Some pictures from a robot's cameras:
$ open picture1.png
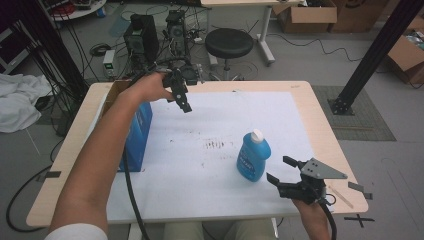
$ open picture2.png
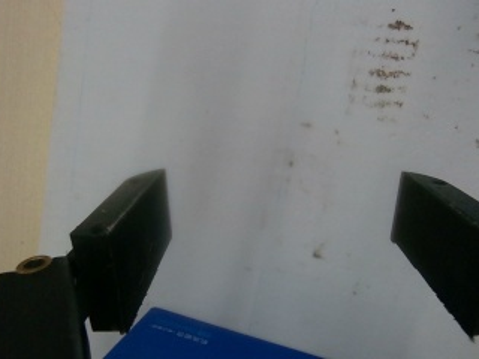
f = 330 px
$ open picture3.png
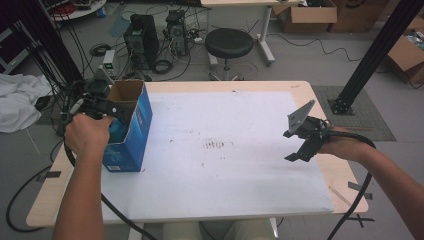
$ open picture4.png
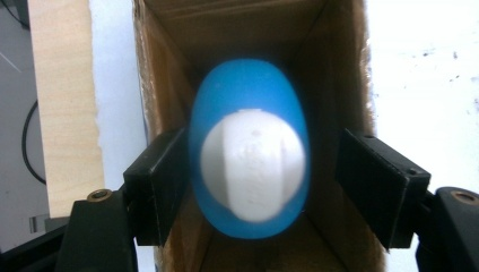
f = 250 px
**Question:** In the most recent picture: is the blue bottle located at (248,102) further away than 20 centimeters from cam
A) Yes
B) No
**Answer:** B

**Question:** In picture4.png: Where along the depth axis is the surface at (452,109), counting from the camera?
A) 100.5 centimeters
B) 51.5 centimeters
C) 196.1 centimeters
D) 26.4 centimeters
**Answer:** D

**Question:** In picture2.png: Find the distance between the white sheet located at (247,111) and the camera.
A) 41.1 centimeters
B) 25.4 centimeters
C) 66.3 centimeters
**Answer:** B

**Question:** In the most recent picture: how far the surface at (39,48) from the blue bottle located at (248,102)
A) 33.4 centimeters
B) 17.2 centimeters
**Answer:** A

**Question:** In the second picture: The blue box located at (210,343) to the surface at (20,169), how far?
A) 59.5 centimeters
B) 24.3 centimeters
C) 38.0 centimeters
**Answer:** B

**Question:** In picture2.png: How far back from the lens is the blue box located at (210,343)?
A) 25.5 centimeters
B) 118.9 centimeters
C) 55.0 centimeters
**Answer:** A

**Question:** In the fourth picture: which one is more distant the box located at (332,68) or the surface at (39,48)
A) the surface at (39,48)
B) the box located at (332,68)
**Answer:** A

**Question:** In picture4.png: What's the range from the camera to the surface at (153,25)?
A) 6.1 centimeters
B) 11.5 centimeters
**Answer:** B

